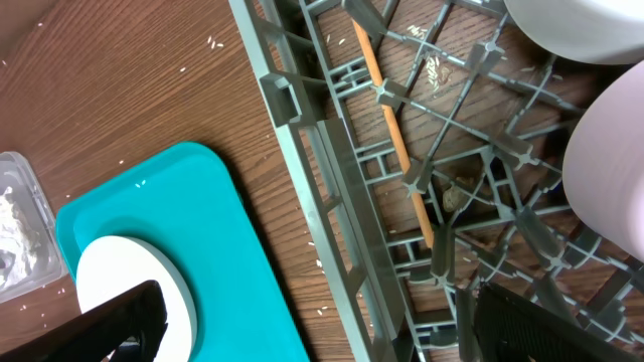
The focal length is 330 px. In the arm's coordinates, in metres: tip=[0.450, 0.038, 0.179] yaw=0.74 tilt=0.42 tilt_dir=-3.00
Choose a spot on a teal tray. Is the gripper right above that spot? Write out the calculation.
Teal tray: pixel (179, 211)
Spot straight below the gripper: (399, 181)
Error right in the image ≈ -0.234 m
Error up in the image ≈ -0.052 m
Image right, in the arm's axes = (cos(yaw), sin(yaw)) = (cos(0.74), sin(0.74)) = (0.738, 0.674)
Image up, in the arm's axes = (-sin(yaw), cos(yaw)) = (-0.674, 0.738)
Move = error right · image right + error up · image up = -0.234 · (0.738, 0.674) + (-0.052) · (-0.674, 0.738) = (-0.138, -0.196) m
Target = tip + move = (0.450, 0.038) + (-0.138, -0.196) = (0.312, -0.158) m
Length of the move = √((-0.138)² + (-0.196)²) = 0.240 m
Lined up (within 0.02 m)? 0.240 ≥ 0.02, so no
